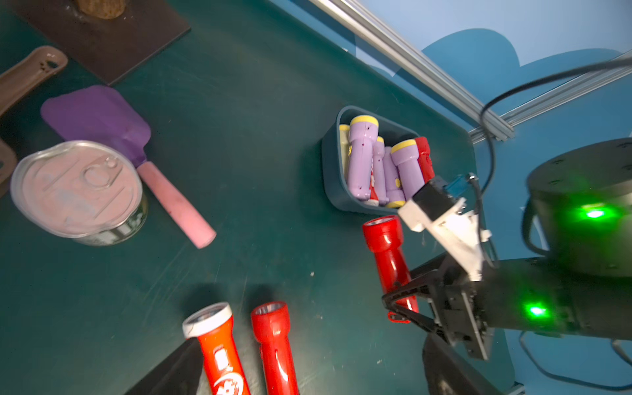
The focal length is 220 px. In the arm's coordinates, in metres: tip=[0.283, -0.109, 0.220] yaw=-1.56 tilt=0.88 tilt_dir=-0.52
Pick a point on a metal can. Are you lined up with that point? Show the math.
Metal can: at (76, 191)
Where the gripper would land, going straight down: (222, 295)
Error right in the picture ≈ -0.130 m
Error up in the picture ≈ 0.085 m
Picture right, in the arm's axes = (cos(yaw), sin(yaw)) = (cos(-1.56), sin(-1.56)) = (0.011, -1.000)
Picture up, in the arm's axes = (-sin(yaw), cos(yaw)) = (1.000, 0.011)
Move = error right * picture right + error up * picture up = -0.130 * (0.011, -1.000) + 0.085 * (1.000, 0.011) = (0.084, 0.131) m
New position = tip + move = (0.283, -0.109) + (0.084, 0.131) = (0.367, 0.022) m
Distance to move = sqrt(0.084^2 + 0.131^2) = 0.156 m
Lined up (within 0.02 m)? 0.156 >= 0.02, so no
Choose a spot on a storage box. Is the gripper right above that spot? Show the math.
Storage box: at (329, 171)
Where the gripper would land, going straight down: (222, 295)
Error right in the picture ≈ 0.141 m
Error up in the picture ≈ 0.171 m
Picture right, in the arm's axes = (cos(yaw), sin(yaw)) = (cos(-1.56), sin(-1.56)) = (0.011, -1.000)
Picture up, in the arm's axes = (-sin(yaw), cos(yaw)) = (1.000, 0.011)
Move = error right * picture right + error up * picture up = 0.141 * (0.011, -1.000) + 0.171 * (1.000, 0.011) = (0.173, -0.139) m
New position = tip + move = (0.283, -0.109) + (0.173, -0.139) = (0.456, -0.248) m
Distance to move = sqrt(0.173^2 + (-0.139)^2) = 0.222 m
Lined up (within 0.02 m)? 0.222 >= 0.02, so no
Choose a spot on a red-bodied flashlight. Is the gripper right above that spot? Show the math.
Red-bodied flashlight: at (423, 157)
Where the gripper would land, going straight down: (222, 295)
Error right in the picture ≈ 0.322 m
Error up in the picture ≈ 0.222 m
Picture right, in the arm's axes = (cos(yaw), sin(yaw)) = (cos(-1.56), sin(-1.56)) = (0.011, -1.000)
Picture up, in the arm's axes = (-sin(yaw), cos(yaw)) = (1.000, 0.011)
Move = error right * picture right + error up * picture up = 0.322 * (0.011, -1.000) + 0.222 * (1.000, 0.011) = (0.226, -0.320) m
New position = tip + move = (0.283, -0.109) + (0.226, -0.320) = (0.509, -0.429) m
Distance to move = sqrt(0.226^2 + (-0.320)^2) = 0.392 m
Lined up (within 0.02 m)? 0.392 >= 0.02, so no
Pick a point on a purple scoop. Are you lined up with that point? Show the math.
Purple scoop: at (99, 116)
Where the gripper would land, going straight down: (222, 295)
Error right in the picture ≈ -0.140 m
Error up in the picture ≈ 0.173 m
Picture right, in the arm's axes = (cos(yaw), sin(yaw)) = (cos(-1.56), sin(-1.56)) = (0.011, -1.000)
Picture up, in the arm's axes = (-sin(yaw), cos(yaw)) = (1.000, 0.011)
Move = error right * picture right + error up * picture up = -0.140 * (0.011, -1.000) + 0.173 * (1.000, 0.011) = (0.171, 0.142) m
New position = tip + move = (0.283, -0.109) + (0.171, 0.142) = (0.454, 0.033) m
Distance to move = sqrt(0.171^2 + 0.142^2) = 0.222 m
Lined up (within 0.02 m)? 0.222 >= 0.02, so no
